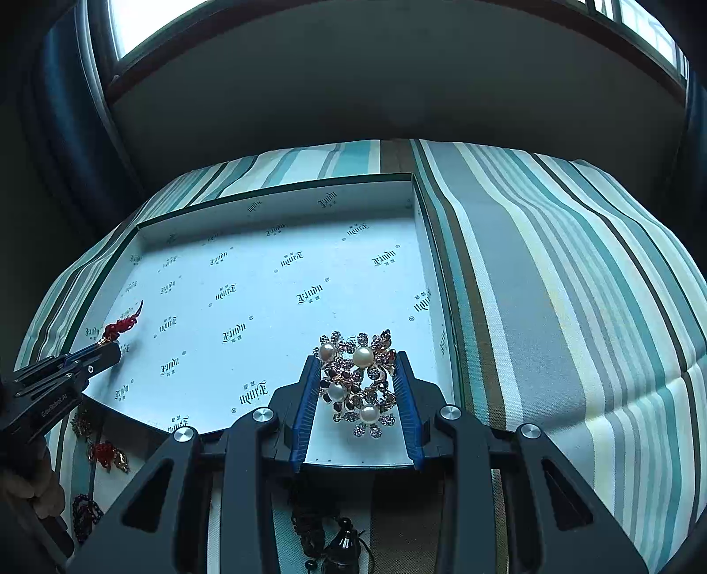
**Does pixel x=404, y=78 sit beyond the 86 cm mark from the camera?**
No

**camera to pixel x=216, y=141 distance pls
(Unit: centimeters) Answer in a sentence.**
The depth of pixel x=216, y=141 is 61.4 cm.

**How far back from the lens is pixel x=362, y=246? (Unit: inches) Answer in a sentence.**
The camera is separated from pixel x=362, y=246 by 8.3 in.

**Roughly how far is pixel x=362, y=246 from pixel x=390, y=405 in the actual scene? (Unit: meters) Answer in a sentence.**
Measured in 3D, the distance from pixel x=362, y=246 to pixel x=390, y=405 is 0.131 m.

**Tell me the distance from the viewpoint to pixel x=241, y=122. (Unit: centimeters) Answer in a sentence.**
The distance between the lens and pixel x=241, y=122 is 57.4 cm.

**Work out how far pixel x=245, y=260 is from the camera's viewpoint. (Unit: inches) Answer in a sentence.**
The range from the camera to pixel x=245, y=260 is 8.7 in.

